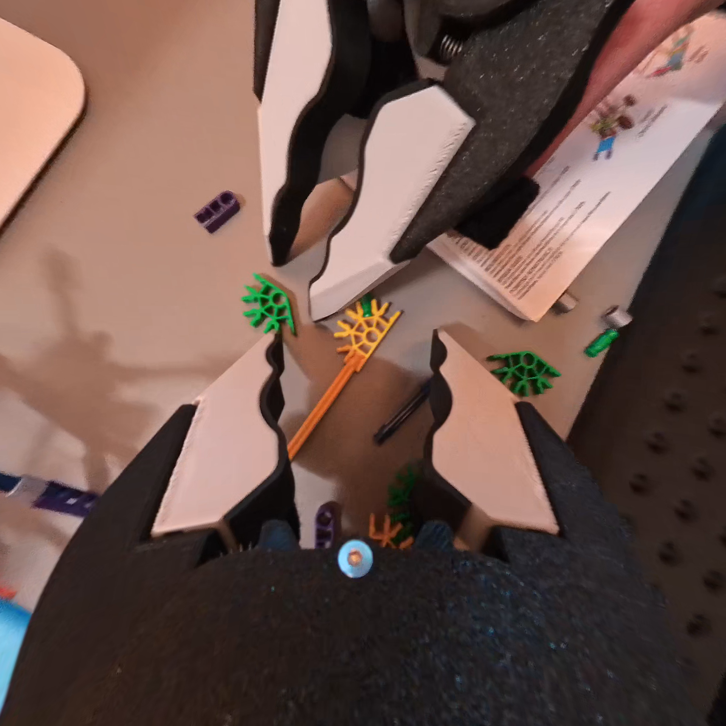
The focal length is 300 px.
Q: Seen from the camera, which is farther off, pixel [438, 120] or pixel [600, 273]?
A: Pixel [600, 273]
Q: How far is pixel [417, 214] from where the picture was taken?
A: 8.5 centimetres
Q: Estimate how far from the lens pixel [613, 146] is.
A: 15.5 centimetres
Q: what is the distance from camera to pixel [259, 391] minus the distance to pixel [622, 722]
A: 5.8 centimetres
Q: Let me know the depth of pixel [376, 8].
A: 8.9 centimetres
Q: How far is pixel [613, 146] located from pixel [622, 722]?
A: 21.6 centimetres
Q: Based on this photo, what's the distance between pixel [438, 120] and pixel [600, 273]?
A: 15.1 centimetres
